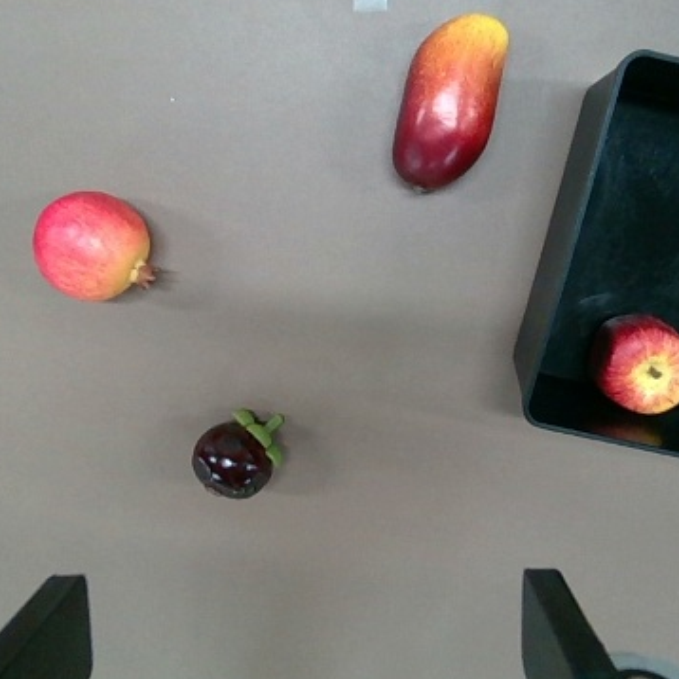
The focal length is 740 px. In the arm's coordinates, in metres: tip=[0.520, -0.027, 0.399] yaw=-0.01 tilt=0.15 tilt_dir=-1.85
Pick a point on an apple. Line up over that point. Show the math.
Apple: pixel (640, 361)
Where the gripper would land: (363, 270)
Error right in the picture ~ 0.193 m
Error up in the picture ~ -0.056 m
Picture right, in the arm's axes = (cos(yaw), sin(yaw)) = (cos(-0.01), sin(-0.01)) = (1.000, -0.010)
Picture up, in the arm's axes = (-sin(yaw), cos(yaw)) = (0.010, 1.000)
Move = error right * picture right + error up * picture up = 0.193 * (1.000, -0.010) + (-0.056) * (0.010, 1.000) = (0.192, -0.058) m
Goal = tip + move = (0.520, -0.027) + (0.192, -0.058) = (0.712, -0.085) m
Distance to move = sqrt(0.192**2 + (-0.058)**2) = 0.201 m
Lined up already (within 0.02 m)? 0.201 >= 0.02, so no
